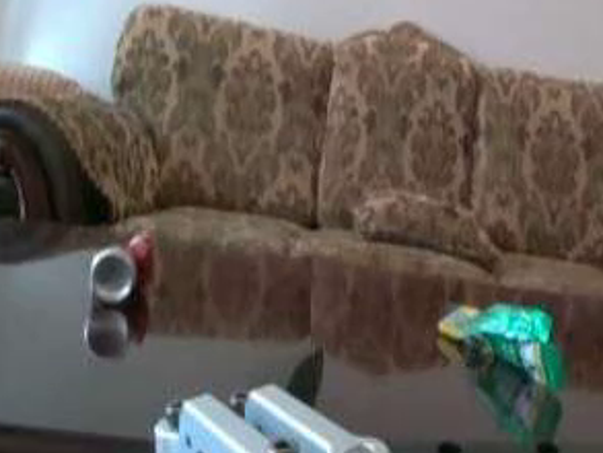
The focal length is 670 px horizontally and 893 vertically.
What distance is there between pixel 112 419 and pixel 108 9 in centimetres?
234.9

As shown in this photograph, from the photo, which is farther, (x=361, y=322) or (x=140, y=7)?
(x=140, y=7)

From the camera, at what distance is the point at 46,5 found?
281.8 centimetres

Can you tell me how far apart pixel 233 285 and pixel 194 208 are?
1.210m

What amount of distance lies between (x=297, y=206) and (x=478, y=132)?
2.238 feet

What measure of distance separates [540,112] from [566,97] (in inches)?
4.52

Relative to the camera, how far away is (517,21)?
2613mm

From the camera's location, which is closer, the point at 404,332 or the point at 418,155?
the point at 404,332

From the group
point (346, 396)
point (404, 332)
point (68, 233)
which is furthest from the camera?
point (68, 233)

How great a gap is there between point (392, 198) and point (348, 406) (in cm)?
131.7

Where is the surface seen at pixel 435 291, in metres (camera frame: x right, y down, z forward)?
(0.242, 0.088, 1.197)

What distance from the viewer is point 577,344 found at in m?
0.994

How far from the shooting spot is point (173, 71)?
246.3 centimetres

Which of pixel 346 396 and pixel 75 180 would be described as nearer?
pixel 346 396

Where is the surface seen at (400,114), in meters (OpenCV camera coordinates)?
(0.356, -0.304, 2.383)

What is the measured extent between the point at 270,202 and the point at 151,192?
38.2 cm

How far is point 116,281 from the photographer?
0.950 meters

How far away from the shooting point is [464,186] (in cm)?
236.0

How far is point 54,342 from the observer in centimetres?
82.5

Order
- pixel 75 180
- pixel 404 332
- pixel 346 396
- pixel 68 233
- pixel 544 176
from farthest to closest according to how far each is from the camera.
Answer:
pixel 544 176
pixel 75 180
pixel 68 233
pixel 404 332
pixel 346 396

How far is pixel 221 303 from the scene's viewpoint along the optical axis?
1.008 metres

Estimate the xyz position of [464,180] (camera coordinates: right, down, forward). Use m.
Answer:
(0.586, -0.124, 2.363)

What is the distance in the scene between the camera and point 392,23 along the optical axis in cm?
267.4
